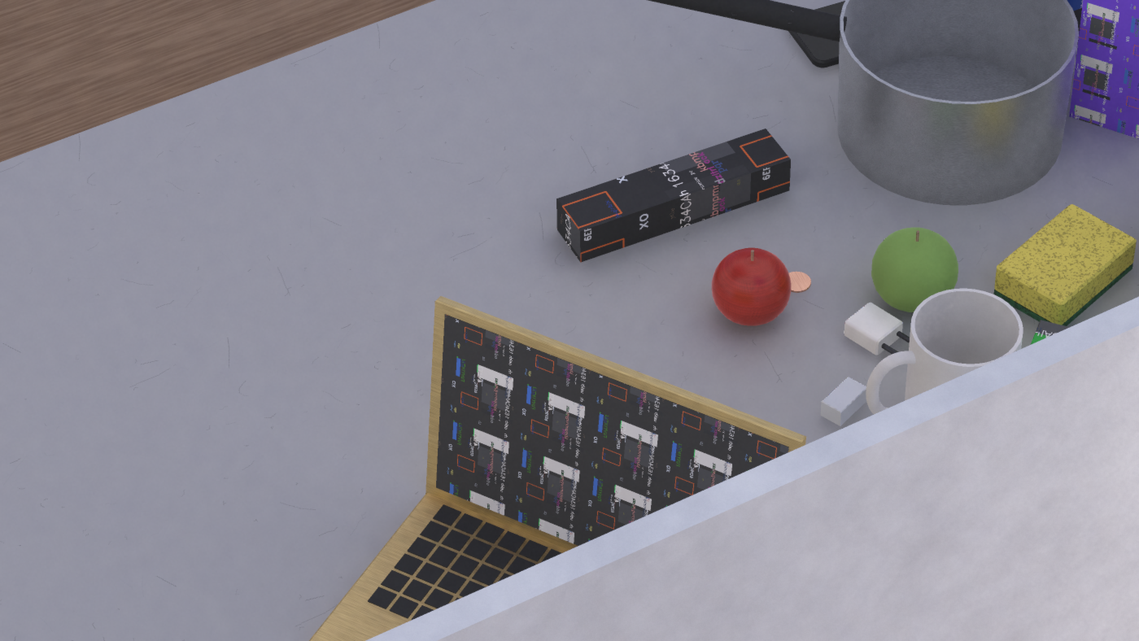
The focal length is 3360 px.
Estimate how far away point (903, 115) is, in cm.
277.8
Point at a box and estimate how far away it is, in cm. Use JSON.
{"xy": [673, 194], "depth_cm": 279.1}
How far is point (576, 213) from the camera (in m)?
2.776
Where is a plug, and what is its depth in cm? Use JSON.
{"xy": [874, 329], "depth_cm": 270.1}
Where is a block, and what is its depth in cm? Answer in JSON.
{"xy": [844, 401], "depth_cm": 264.5}
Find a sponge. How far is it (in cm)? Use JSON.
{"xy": [1065, 267], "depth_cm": 272.7}
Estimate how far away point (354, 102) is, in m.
2.937
